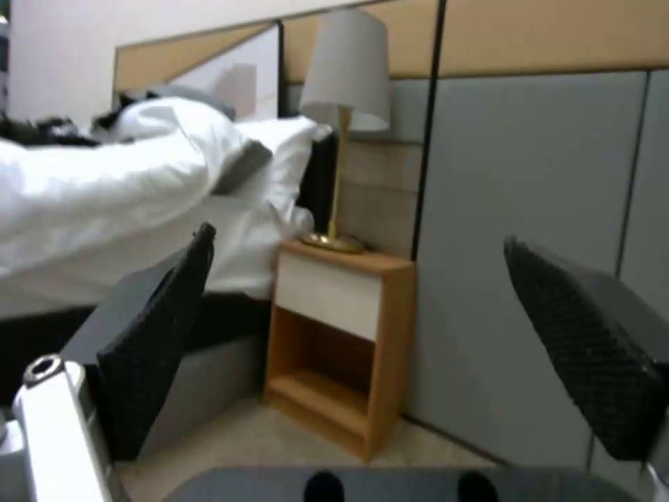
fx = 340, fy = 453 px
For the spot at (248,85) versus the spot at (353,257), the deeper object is the spot at (248,85).
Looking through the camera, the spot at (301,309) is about 103.7 cm away.
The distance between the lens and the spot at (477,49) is 105.5 cm.
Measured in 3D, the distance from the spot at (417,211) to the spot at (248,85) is 83.4 cm.
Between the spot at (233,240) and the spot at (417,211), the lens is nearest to the spot at (233,240).
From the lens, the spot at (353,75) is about 98.9 cm away.
